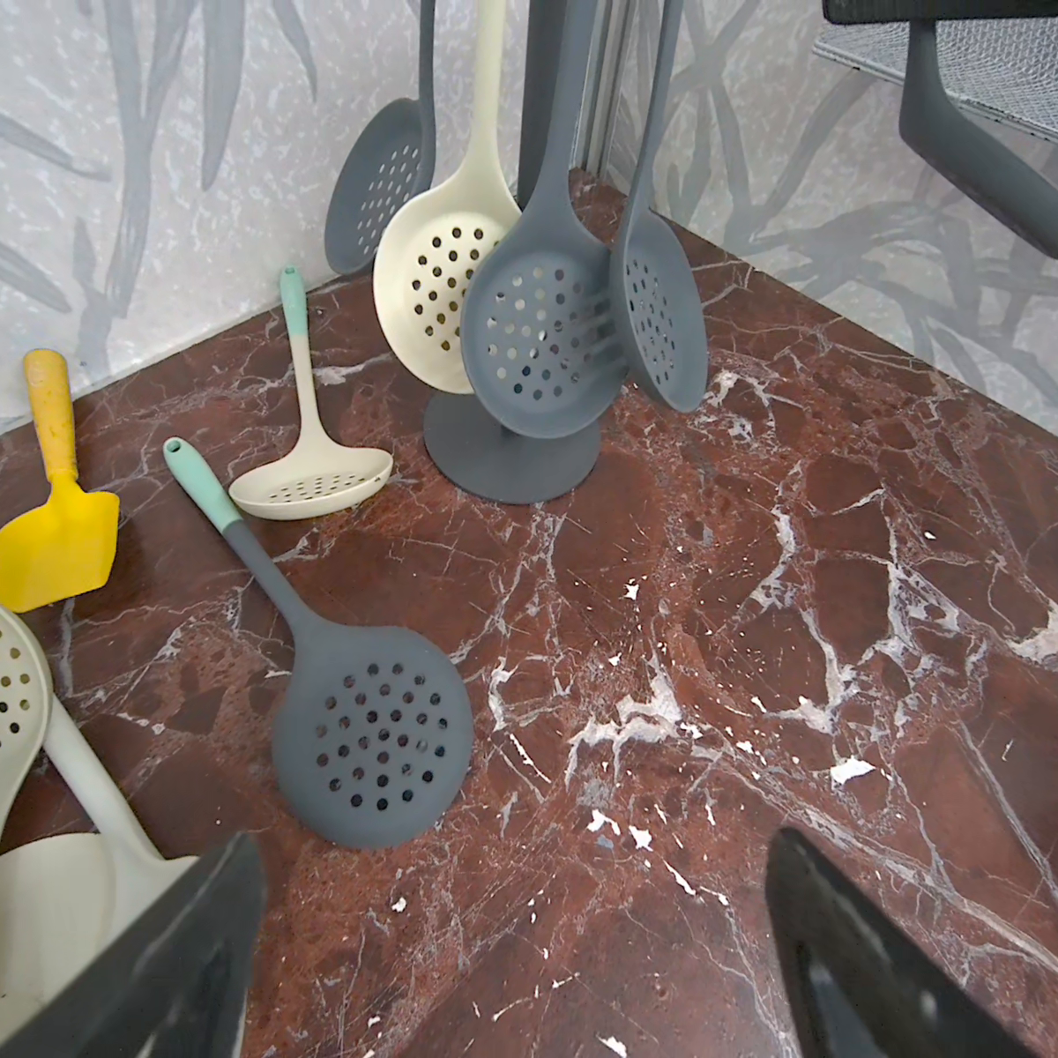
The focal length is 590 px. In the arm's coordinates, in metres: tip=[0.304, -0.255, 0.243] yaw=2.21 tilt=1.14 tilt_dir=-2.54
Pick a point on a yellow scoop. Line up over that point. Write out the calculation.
Yellow scoop: pixel (55, 548)
Where the gripper would land: (476, 973)
Error right in the picture ≈ -0.267 m
Error up in the picture ≈ 0.196 m
Picture right, in the arm's axes = (cos(yaw), sin(yaw)) = (cos(2.21), sin(2.21)) = (-0.597, 0.803)
Picture up, in the arm's axes = (-sin(yaw), cos(yaw)) = (-0.803, -0.597)
Move = error right · picture right + error up · picture up = -0.267 · (-0.597, 0.803) + 0.196 · (-0.803, -0.597) = (0.002, -0.331) m
Target = tip + move = (0.304, -0.255) + (0.002, -0.331) = (0.306, -0.586) m
Distance to move = √(0.002² + (-0.331)²) = 0.331 m
Lined up before the move (within 0.02 m)? 0.331 ≥ 0.02, so no
